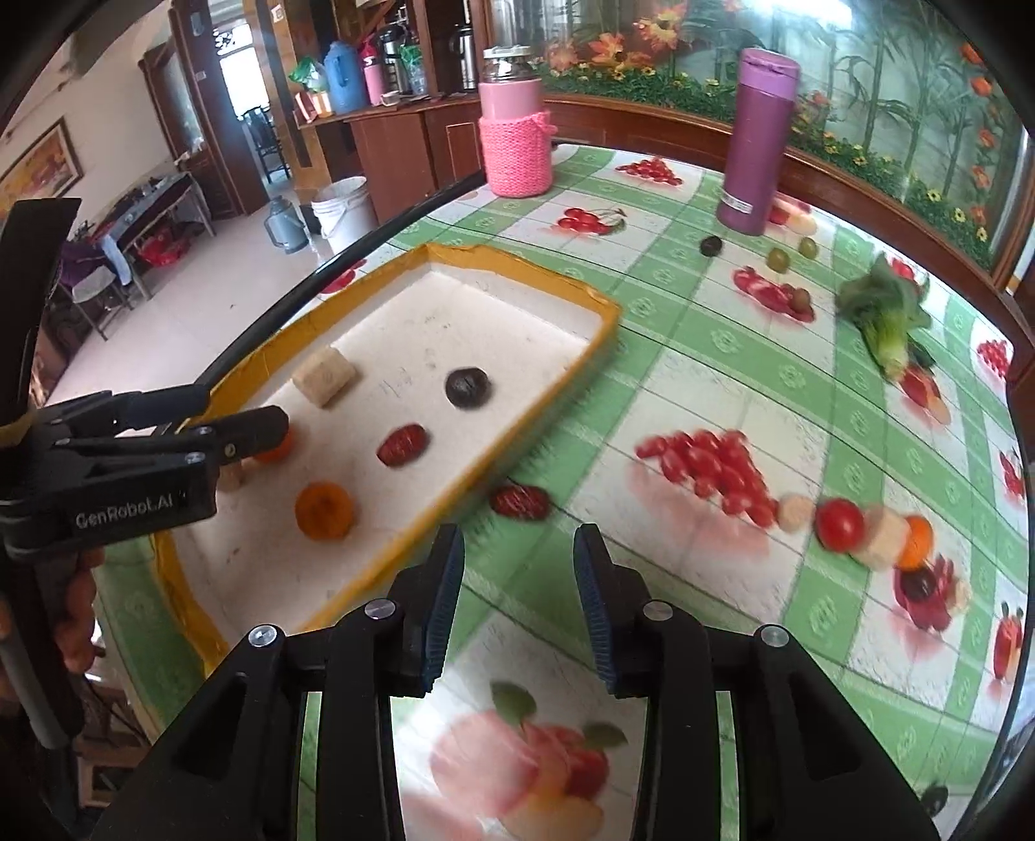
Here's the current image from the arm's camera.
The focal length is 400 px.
Question: Hey, which is nearer the camera, the tray at <436, 310> or the dark wrinkled round fruit at <469, 387>? Tell me briefly.
Answer: the dark wrinkled round fruit

Question: From this photo, how wide is the dark wrinkled round fruit at <469, 387> (centimetres)? Answer in a sentence.
Answer: It measures about 2.7 centimeters.

Question: Please tell me the depth of the purple flask at <756, 135> as seen from the camera. (Unit: centimetres) Answer in a sentence.
Answer: I'd say 25.5 centimeters.

